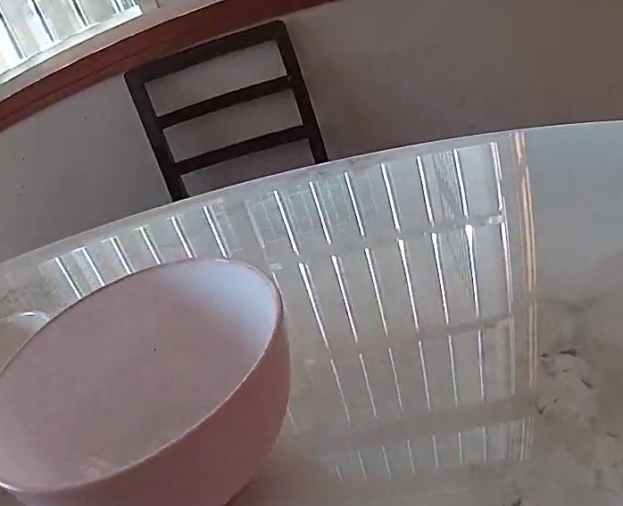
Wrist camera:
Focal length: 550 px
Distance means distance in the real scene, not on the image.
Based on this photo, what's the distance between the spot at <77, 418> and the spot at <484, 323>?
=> 229 mm.
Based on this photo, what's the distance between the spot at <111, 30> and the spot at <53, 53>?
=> 173 mm.
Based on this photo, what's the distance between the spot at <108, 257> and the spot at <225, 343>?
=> 350 mm.
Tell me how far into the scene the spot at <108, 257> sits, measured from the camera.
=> 558 mm.
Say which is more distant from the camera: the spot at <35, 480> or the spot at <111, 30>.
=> The spot at <111, 30>.
